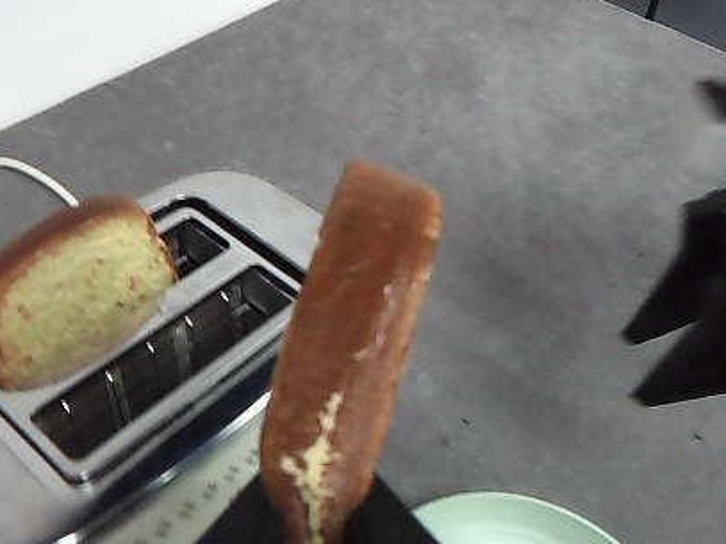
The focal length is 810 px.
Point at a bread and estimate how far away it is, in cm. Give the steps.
Pixel: (75, 286)
Endpoints: (26, 234), (104, 354)
Span in the image = sqrt((104 - 26)^2 + (354 - 234)^2) = 143 px
Actual span ≈ 6.9 cm
Distance from the camera = focal length * actual span / span in the image = 810 * 6.9 / 143 = 39.1 cm
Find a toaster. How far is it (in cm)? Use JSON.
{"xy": [59, 496], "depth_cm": 33.7}
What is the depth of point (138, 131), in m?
0.81
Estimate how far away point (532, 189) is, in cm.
77.6
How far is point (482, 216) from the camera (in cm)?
74.7
